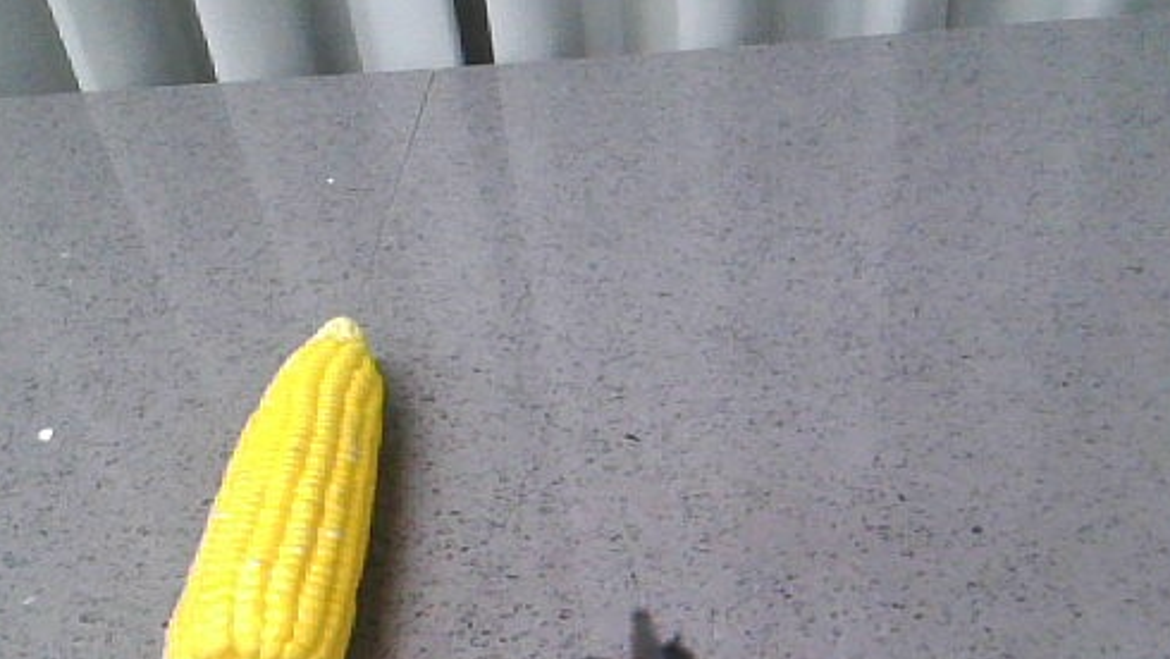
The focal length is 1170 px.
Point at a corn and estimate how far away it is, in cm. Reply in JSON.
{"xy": [259, 629], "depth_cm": 32.1}
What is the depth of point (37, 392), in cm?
48.9
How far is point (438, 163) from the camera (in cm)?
62.4
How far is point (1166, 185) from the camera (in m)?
0.544
